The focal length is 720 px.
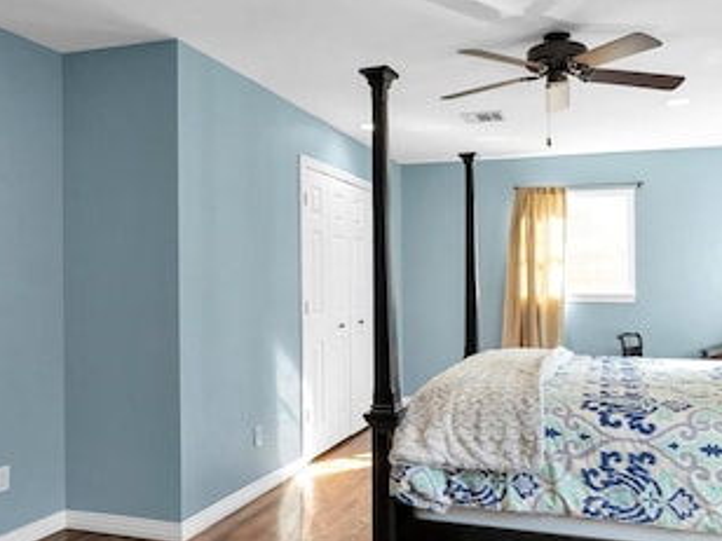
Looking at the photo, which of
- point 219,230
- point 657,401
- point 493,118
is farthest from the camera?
point 493,118

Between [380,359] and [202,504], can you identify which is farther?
[202,504]

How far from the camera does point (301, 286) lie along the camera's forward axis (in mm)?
4812

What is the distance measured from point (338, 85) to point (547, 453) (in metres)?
2.65

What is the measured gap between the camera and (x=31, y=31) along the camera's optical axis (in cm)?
350

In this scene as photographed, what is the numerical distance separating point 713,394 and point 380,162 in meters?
1.53

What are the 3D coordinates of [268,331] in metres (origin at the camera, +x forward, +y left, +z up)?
(4.36, 0.55, -0.38)

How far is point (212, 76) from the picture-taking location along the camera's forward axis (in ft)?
12.6

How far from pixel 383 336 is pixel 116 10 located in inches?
71.3

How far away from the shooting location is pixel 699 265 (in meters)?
6.02

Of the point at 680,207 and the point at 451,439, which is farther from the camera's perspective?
the point at 680,207

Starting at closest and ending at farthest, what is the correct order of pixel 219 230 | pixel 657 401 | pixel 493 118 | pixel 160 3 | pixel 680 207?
pixel 657 401, pixel 160 3, pixel 219 230, pixel 493 118, pixel 680 207

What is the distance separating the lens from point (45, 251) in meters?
3.63

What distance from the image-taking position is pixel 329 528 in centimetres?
361

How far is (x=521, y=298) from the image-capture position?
6366 mm

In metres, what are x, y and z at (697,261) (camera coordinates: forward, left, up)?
(6.03, -2.86, 0.07)

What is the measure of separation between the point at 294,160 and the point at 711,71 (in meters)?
2.51

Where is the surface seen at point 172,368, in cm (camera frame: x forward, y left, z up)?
(349, 91, -48)

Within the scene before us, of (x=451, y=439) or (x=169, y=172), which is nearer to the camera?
(x=451, y=439)

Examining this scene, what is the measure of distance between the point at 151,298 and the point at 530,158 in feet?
13.4

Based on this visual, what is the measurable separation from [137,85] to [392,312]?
5.82 ft

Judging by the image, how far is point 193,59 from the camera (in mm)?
3692

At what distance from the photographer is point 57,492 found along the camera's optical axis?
3.64 m
